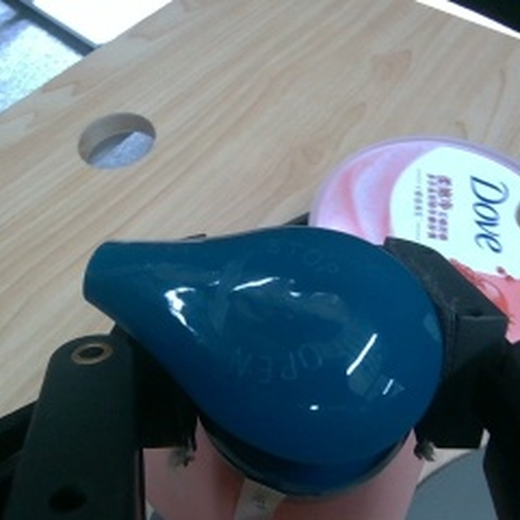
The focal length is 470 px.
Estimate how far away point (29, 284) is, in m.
0.248
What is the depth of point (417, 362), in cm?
7.0
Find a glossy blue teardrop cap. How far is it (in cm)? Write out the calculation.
Pixel: (280, 315)
Endpoints: (194, 397), (367, 243)
Size in pixels = √((367 − 194)² + (397 − 243)²) = 232 px
Actual size ≈ 3.7 cm
Distance from the camera = focal length × actual size ÷ size in pixels = 470 × 3.7 ÷ 232 = 7.5 cm
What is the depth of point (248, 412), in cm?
6.9
